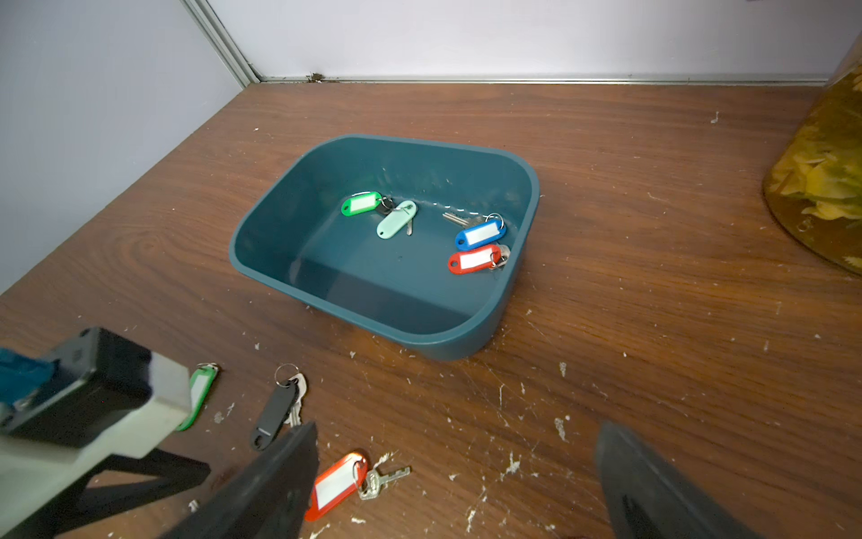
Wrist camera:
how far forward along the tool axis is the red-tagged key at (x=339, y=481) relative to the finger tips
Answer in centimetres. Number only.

5.9

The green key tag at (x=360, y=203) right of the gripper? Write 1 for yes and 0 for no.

0

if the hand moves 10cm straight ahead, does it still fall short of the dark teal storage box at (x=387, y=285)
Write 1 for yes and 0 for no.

1

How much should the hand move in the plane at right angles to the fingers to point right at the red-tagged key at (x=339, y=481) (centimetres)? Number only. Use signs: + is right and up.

-7.1, -12.1

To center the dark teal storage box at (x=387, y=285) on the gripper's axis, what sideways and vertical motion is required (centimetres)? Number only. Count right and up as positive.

-5.5, -5.4

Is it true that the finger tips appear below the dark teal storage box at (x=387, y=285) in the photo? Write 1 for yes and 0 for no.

1

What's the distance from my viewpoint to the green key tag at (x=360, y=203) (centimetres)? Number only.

35.0

